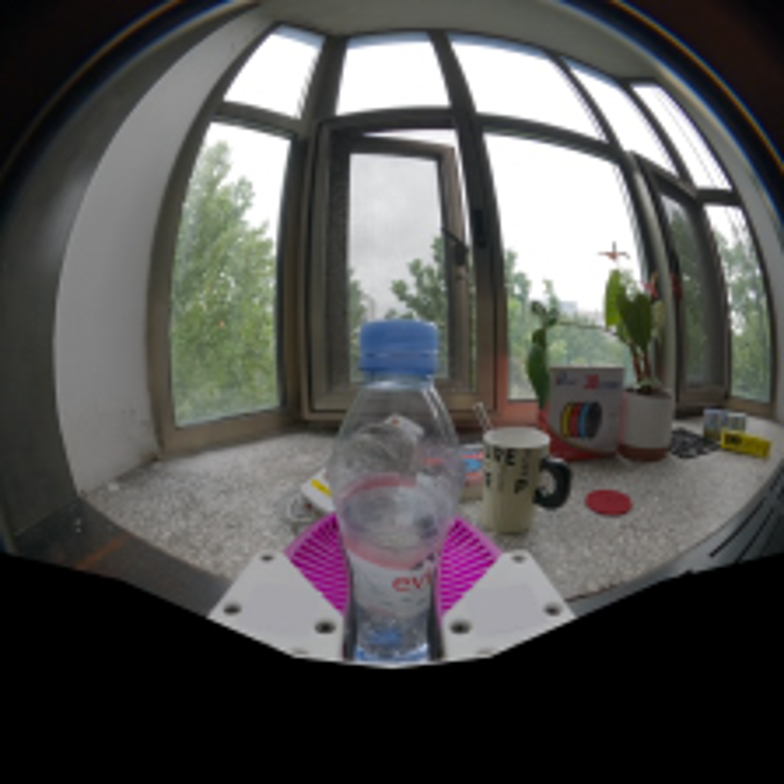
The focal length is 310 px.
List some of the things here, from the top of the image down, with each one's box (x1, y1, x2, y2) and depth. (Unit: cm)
- potted green plant: [606, 270, 672, 462]; 48.8 cm
- potted green plant: [525, 301, 560, 420]; 55.2 cm
- white product box: [546, 368, 623, 455]; 56.5 cm
- white mug: [483, 427, 570, 536]; 34.0 cm
- red round coaster: [584, 490, 634, 514]; 38.4 cm

